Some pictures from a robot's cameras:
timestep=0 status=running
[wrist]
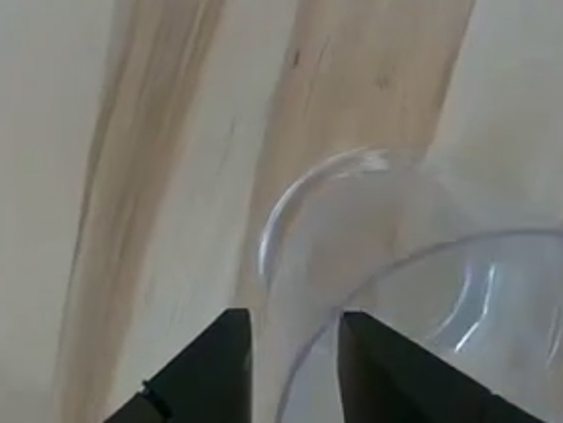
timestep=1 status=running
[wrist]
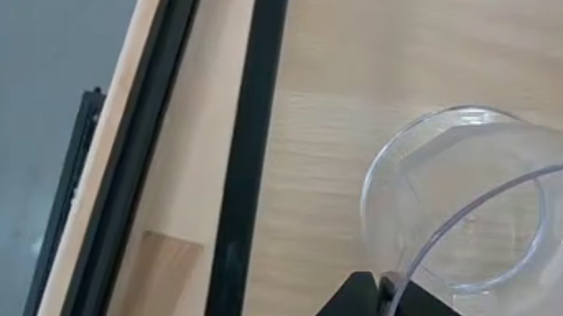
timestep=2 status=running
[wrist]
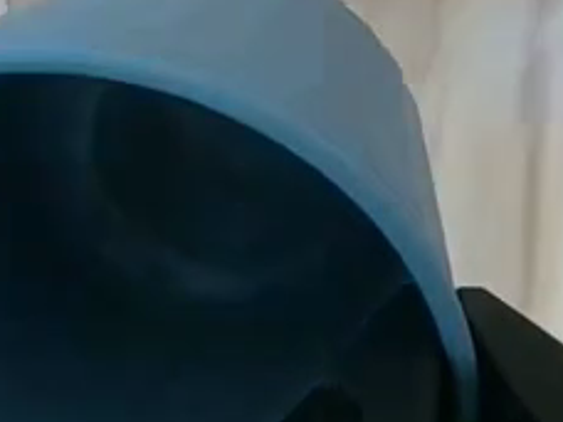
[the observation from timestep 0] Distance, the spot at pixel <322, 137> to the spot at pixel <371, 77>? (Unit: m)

0.020

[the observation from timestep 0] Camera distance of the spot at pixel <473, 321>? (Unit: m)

0.194

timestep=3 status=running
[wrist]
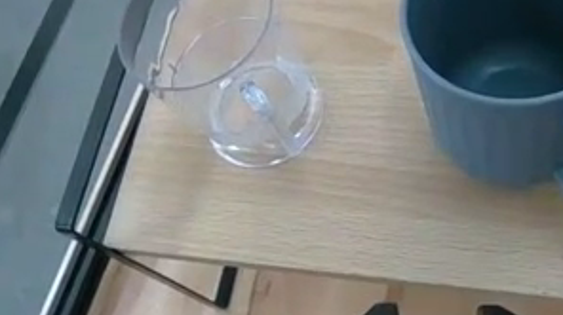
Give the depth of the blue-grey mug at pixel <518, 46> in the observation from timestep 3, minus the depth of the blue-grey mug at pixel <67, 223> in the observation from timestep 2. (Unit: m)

0.138

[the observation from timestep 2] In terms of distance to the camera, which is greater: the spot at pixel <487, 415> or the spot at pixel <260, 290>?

spot at pixel <260, 290>

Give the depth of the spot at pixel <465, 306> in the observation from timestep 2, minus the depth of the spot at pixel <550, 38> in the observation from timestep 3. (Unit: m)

-0.182

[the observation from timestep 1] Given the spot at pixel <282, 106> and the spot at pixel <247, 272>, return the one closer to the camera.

spot at pixel <247, 272>

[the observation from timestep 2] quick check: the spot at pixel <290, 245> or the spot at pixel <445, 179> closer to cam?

spot at pixel <290, 245>

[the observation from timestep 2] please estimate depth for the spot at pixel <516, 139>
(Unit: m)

0.298

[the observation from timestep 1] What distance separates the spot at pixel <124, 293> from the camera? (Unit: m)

0.339

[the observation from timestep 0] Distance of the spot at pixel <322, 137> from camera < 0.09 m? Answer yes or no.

No.

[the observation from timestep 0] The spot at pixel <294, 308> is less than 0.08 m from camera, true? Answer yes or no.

No.

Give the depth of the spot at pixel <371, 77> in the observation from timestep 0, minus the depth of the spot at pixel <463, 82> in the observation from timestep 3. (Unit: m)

-0.126

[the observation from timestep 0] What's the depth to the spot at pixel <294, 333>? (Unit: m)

0.189

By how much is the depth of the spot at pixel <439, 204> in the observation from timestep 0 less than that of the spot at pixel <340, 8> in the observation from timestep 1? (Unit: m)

0.032

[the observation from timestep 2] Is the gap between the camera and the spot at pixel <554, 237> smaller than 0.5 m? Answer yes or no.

Yes.

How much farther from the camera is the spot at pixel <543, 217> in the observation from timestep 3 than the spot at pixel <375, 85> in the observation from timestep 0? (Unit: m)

0.097

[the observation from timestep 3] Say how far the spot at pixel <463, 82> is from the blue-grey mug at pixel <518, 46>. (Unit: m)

0.032

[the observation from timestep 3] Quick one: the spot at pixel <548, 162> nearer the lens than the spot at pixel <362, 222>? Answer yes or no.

Yes.

